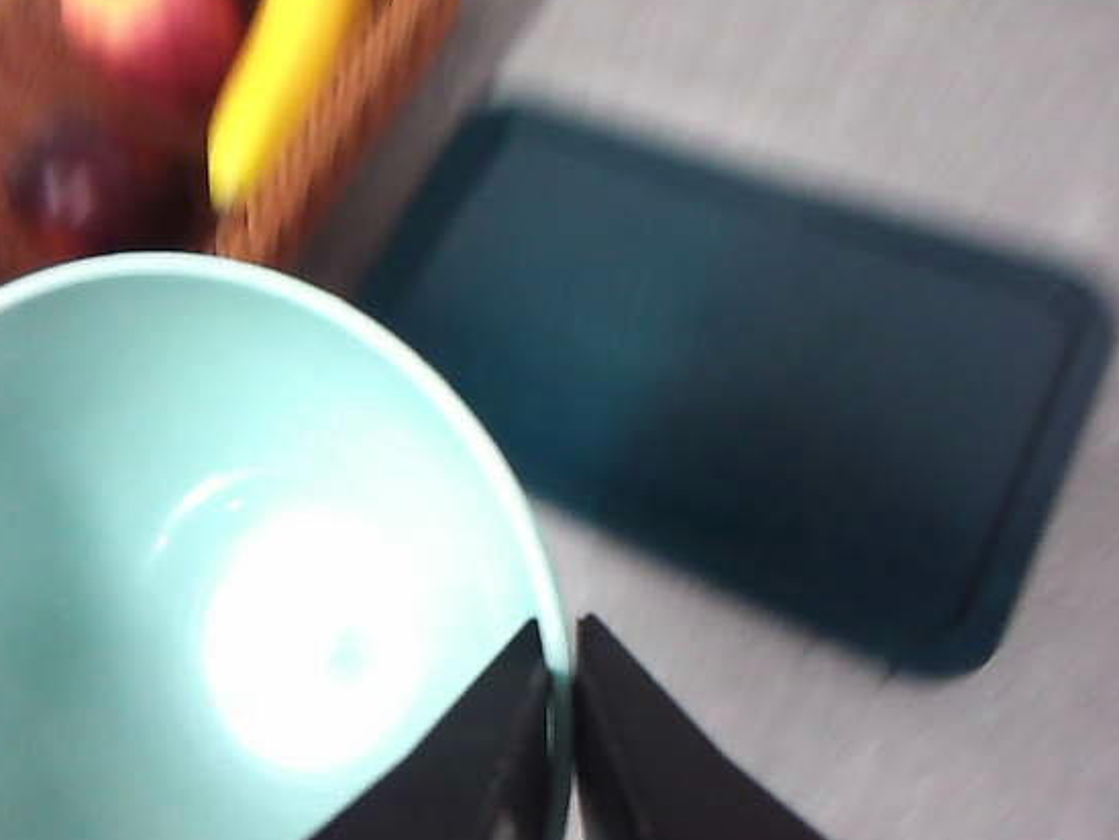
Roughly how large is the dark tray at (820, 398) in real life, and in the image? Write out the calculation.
Physical span ≈ 26.5 cm
Edge pixels: (395, 238), (1052, 495)
Apparent span = √((1052 - 395)² + (495 - 238)²) = 705 px
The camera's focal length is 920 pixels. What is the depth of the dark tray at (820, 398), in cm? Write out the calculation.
Depth = focal length · physical span / apparent span = 920 · 26.5 / 705 = 34.6 cm
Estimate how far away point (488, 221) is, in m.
0.38
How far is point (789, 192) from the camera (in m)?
0.36
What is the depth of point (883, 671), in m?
0.30
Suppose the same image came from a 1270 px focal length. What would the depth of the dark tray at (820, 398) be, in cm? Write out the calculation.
Depth = focal length · physical span / apparent span = 1270 · 26.5 / 705 = 47.7 cm
